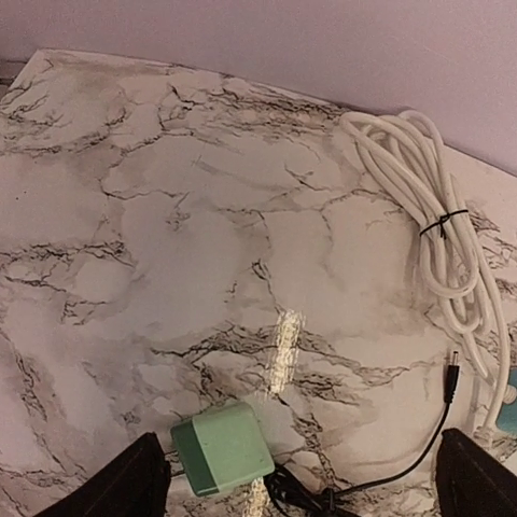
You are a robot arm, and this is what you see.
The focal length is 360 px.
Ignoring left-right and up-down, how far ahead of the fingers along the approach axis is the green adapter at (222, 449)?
4.8 cm.

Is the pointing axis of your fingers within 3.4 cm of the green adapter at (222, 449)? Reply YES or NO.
NO.

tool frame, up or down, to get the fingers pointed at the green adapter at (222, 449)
Down.

